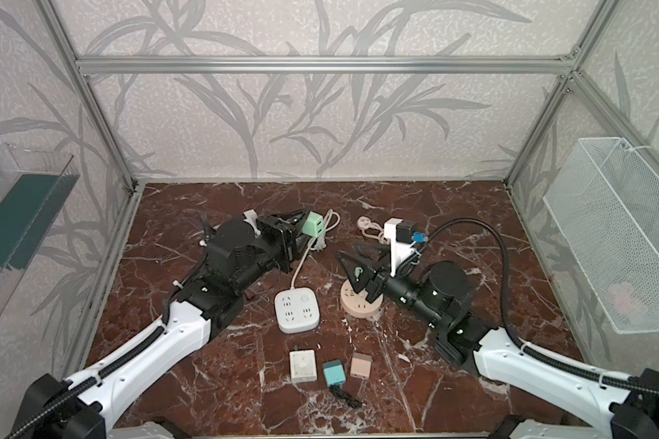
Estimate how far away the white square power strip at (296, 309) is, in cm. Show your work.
Actual span ≈ 10.1 cm
Edges: (275, 313), (318, 305)
Span in the image = √((318 − 275)² + (313 − 305)²) = 44 px
Focal length ≈ 400 px
Depth = focal length × actual span / span in the image = 400 × 10.1 / 44 = 91.8 cm
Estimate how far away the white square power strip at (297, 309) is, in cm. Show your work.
Actual span ≈ 10.3 cm
Edges: (293, 287), (301, 331)
Span in the image = √((301 − 293)² + (331 − 287)²) = 45 px
Depth = focal length × actual span / span in the image = 400 × 10.3 / 45 = 91.6 cm
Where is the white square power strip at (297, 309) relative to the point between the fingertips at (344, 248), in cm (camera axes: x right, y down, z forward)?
-9.1, 15.9, 19.2
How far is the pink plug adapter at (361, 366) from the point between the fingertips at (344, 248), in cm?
29.1
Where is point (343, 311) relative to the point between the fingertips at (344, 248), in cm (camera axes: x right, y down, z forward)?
1.9, 17.0, 21.6
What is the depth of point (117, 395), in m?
0.44
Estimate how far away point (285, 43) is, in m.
0.95
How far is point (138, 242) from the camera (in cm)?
109.7
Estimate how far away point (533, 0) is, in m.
0.88
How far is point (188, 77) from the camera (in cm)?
101.5
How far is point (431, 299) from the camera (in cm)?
60.5
